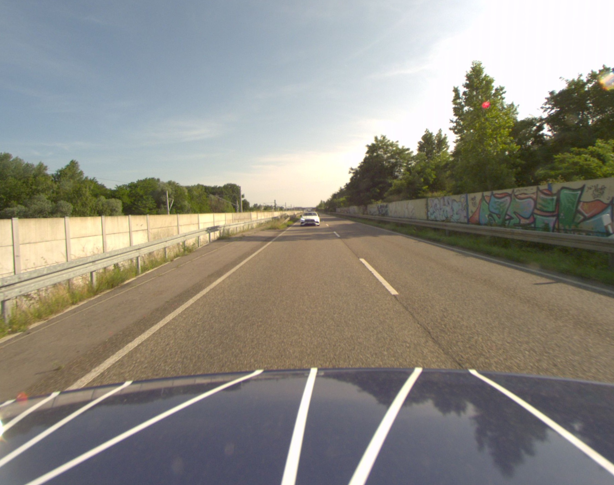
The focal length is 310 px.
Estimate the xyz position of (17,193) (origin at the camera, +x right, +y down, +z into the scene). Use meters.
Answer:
(-54.20, -9.39, 58.82)

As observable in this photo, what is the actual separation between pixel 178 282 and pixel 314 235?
12720 mm

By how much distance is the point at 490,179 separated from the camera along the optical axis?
20.8 m

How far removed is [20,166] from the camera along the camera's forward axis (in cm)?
6331

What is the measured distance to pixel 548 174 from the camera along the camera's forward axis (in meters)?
18.0

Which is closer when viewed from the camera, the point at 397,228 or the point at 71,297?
the point at 71,297

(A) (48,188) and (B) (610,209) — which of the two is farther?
(A) (48,188)

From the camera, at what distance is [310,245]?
578 inches

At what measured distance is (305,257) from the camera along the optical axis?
36.9 feet

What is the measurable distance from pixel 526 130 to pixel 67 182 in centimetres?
7967

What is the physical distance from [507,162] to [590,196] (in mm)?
13790

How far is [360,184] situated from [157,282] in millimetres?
41662

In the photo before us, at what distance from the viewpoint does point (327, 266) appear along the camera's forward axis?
926 centimetres

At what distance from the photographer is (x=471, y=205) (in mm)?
16253

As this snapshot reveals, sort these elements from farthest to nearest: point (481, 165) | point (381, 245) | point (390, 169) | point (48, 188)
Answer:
point (48, 188), point (390, 169), point (481, 165), point (381, 245)

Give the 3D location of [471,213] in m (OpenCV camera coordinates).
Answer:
(8.88, -1.56, 16.31)

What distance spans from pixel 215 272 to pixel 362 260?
4425mm

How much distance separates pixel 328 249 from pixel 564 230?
327 inches

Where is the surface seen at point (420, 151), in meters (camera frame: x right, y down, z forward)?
(18.03, -14.37, 47.25)

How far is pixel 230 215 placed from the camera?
1727 inches

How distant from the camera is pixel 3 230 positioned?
38.3 ft

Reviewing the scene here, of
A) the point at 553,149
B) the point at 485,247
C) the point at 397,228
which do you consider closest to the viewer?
the point at 485,247
